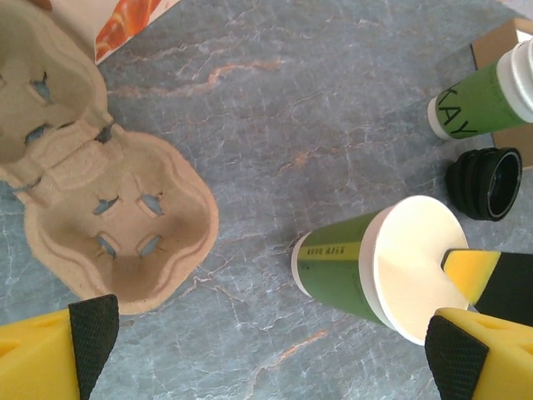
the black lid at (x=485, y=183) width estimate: 3.4 inches.
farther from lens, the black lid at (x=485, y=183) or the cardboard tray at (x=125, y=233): The black lid.
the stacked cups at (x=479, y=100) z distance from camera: 14.3 inches.
